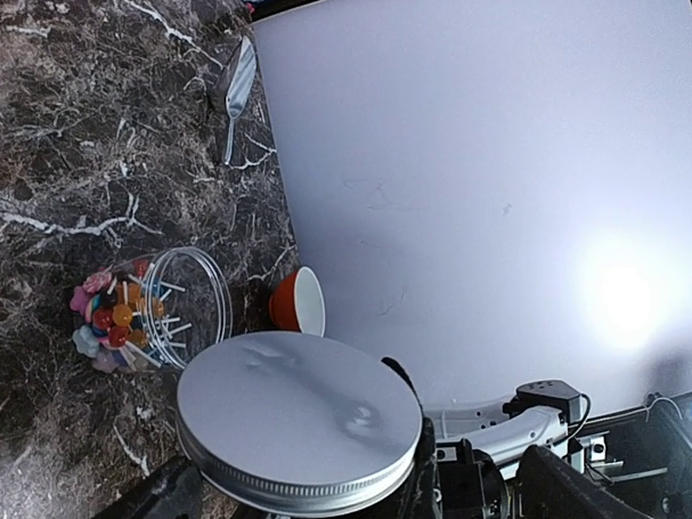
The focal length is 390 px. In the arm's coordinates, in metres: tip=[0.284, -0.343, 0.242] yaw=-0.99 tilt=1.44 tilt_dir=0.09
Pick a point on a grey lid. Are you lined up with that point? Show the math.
Grey lid: pixel (295, 421)
Going straight down, the gripper lands at: (352, 480)
Error right in the picture ≈ 0.000 m
Error up in the picture ≈ 0.019 m
Picture right, in the arm's axes = (cos(yaw), sin(yaw)) = (cos(-0.99), sin(-0.99)) = (0.549, -0.836)
Picture up, in the arm's axes = (-sin(yaw), cos(yaw)) = (0.836, 0.549)
Move = error right × picture right + error up × picture up = 0.000 × (0.549, -0.836) + 0.019 × (0.836, 0.549) = (0.016, 0.010) m
New position = tip + move = (0.284, -0.343) + (0.016, 0.010) = (0.300, -0.333) m
Distance to move = √(0.016² + 0.010²) = 0.019 m
Lined up (within 0.02 m)? 0.019 < 0.02, so yes
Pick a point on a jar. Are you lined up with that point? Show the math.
Jar: pixel (184, 315)
Going straight down, the gripper lands at: (352, 480)
Error right in the picture ≈ 0.155 m (as if seen from straight overhead; perspective puts the point's pixel left of the landing spot)
Error up in the picture ≈ 0.177 m
Picture right, in the arm's axes = (cos(yaw), sin(yaw)) = (cos(-0.99), sin(-0.99)) = (0.549, -0.836)
Picture up, in the arm's axes = (-sin(yaw), cos(yaw)) = (0.836, 0.549)
Move = error right × picture right + error up × picture up = 0.155 × (0.549, -0.836) + 0.177 × (0.836, 0.549) = (0.233, -0.032) m
New position = tip + move = (0.284, -0.343) + (0.233, -0.032) = (0.517, -0.375) m
Distance to move = √(0.233² + (-0.032)²) = 0.235 m
Lined up (within 0.02 m)? 0.235 ≥ 0.02, so no
